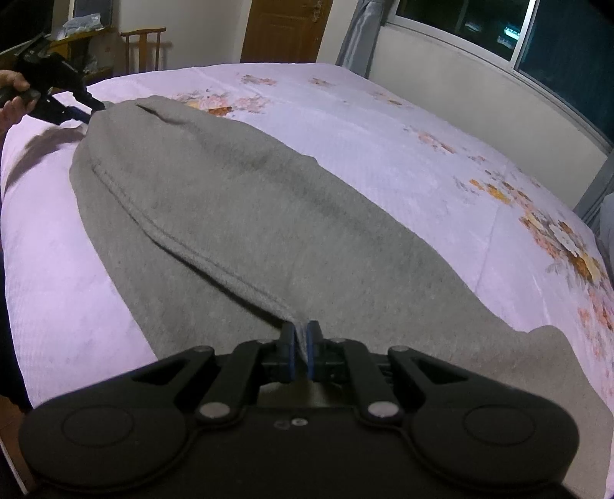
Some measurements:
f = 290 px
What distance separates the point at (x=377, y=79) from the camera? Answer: Depth: 146.6 cm.
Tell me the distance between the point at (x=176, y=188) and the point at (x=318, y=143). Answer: Just about 26.8 cm.
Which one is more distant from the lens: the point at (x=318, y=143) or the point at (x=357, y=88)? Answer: The point at (x=357, y=88) is further away.
